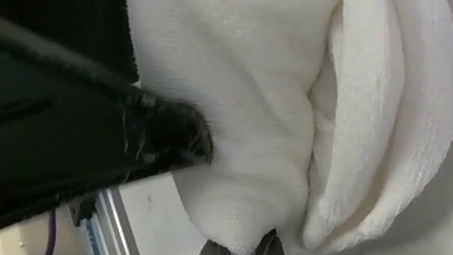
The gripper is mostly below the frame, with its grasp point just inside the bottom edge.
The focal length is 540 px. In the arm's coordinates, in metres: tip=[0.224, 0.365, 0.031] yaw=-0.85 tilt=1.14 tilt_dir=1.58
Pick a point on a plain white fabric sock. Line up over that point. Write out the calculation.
Plain white fabric sock: pixel (292, 15)
Spot straight below the gripper: (303, 234)
Gap right in the image: about 0.027 m (measured parallel to the ground, though from here the point appears left of the landing spot)
Gap up in the image: about 0.061 m
Image right, in the arm's axes = (cos(yaw), sin(yaw)) = (cos(-0.85), sin(-0.85)) = (0.660, -0.751)
Image up, in the arm's axes = (-sin(yaw), cos(yaw)) = (0.751, 0.660)
Move = gap right * image right + gap up * image up = 0.027 * (0.660, -0.751) + 0.061 * (0.751, 0.660) = (0.064, 0.020) m
Goal = tip + move = (0.224, 0.365) + (0.064, 0.020) = (0.288, 0.385) m
Distance to move = sqrt(0.064^2 + 0.020^2) = 0.067 m
Lined up before the move (within 0.02 m)? 0.067 >= 0.02, so no
